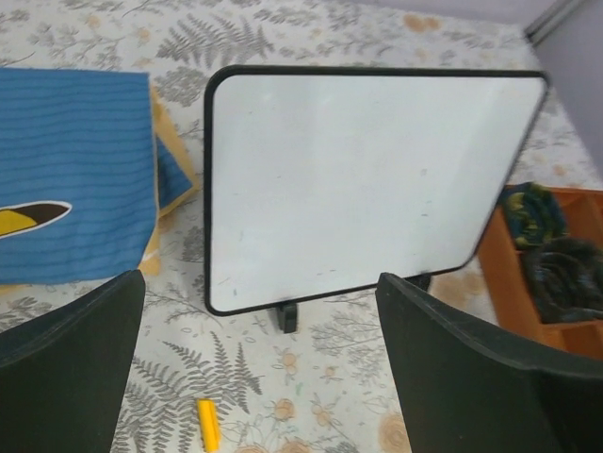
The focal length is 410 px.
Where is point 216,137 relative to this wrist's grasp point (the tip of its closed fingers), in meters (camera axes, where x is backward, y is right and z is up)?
(-0.112, -0.041, 0.078)

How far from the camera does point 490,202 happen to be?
421 millimetres

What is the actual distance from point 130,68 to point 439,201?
0.364m

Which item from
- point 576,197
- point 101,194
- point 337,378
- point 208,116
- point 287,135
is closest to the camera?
point 208,116

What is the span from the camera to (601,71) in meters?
0.734

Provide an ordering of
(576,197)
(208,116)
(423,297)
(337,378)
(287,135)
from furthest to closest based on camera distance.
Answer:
(576,197) > (337,378) > (287,135) > (208,116) > (423,297)

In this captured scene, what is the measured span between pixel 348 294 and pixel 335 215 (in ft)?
0.401

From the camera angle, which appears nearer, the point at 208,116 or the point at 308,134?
the point at 208,116

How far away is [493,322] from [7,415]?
509mm

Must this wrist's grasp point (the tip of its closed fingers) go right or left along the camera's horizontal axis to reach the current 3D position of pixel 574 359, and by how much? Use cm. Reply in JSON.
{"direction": "right", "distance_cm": 6.6}

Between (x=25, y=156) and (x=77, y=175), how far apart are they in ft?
0.164

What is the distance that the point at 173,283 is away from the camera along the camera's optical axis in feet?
1.216

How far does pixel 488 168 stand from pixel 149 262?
32.4 cm

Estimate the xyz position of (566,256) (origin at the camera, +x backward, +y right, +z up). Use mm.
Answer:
(-482, 300, -34)

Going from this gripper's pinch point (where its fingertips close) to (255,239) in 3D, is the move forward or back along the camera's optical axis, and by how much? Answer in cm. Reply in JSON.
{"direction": "forward", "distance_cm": 17.4}

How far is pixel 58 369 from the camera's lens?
82 mm

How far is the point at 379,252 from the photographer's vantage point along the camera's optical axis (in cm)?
39.3

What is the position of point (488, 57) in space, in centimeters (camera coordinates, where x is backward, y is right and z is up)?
(-71.6, 31.7, 28.8)

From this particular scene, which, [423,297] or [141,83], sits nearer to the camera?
[423,297]

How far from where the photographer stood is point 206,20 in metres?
0.520

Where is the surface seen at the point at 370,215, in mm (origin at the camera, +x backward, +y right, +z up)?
(-361, 60, 9)

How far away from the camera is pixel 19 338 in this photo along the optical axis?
81mm

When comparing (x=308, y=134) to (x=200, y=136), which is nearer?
(x=308, y=134)

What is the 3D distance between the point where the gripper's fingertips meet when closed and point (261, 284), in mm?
207

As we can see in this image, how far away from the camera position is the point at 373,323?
431 mm

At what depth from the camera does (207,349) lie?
35.8 cm

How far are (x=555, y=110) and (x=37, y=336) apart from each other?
82.9cm
